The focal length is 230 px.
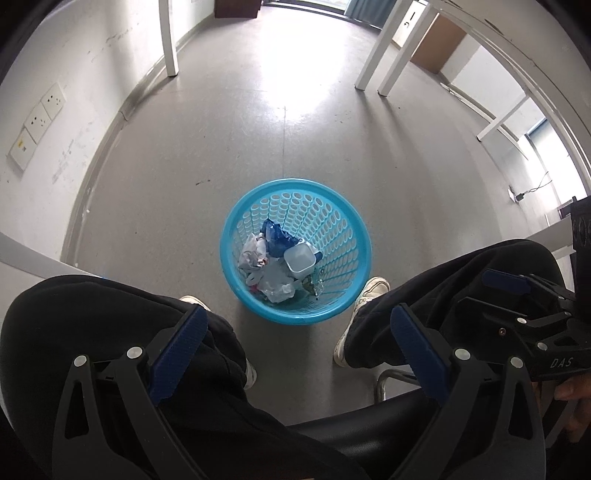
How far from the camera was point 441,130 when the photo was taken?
109.7 cm

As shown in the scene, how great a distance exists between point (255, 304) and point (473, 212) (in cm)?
116.1

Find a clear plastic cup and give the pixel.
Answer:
(300,260)

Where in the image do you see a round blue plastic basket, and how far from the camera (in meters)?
(236, 229), 0.406 meters

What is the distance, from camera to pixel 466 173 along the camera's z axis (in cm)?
101.1

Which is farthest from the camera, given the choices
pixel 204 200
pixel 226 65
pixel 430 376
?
pixel 226 65

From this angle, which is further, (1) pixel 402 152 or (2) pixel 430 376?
(1) pixel 402 152

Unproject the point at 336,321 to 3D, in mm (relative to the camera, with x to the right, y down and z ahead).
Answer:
(106, 216, 607)

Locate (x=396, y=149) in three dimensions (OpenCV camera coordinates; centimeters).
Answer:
(44.2, -42.9, 89.5)

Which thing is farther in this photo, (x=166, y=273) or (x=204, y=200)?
(x=204, y=200)

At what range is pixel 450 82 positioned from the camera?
1497mm

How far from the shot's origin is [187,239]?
1.937ft

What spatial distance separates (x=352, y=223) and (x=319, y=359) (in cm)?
37.8

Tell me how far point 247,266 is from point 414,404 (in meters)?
0.375

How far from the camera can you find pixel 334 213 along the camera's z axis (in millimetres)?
463

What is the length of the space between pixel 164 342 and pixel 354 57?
1.859m

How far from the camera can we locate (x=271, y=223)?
19.61 inches

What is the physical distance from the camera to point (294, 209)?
1.646ft

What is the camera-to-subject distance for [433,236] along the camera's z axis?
783mm
